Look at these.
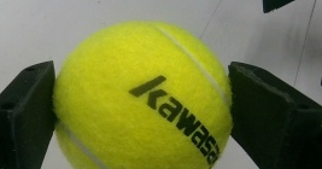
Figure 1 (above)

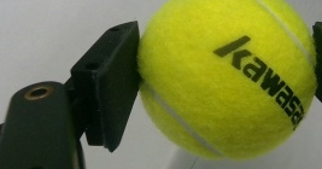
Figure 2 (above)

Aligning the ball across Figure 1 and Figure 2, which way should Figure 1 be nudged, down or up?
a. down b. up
b. up
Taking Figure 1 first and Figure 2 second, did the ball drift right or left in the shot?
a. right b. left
a. right
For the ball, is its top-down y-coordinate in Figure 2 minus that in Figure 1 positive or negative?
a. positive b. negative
b. negative
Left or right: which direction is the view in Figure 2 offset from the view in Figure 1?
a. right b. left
b. left
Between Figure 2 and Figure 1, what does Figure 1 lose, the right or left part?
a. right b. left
b. left
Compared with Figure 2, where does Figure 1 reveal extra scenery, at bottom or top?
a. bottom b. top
b. top
